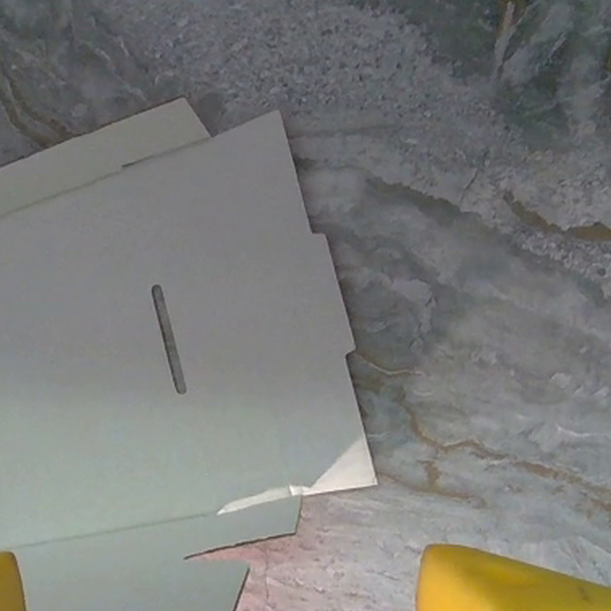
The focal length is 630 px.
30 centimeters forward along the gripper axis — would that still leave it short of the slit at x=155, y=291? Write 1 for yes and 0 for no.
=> 0
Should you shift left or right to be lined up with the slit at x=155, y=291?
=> left
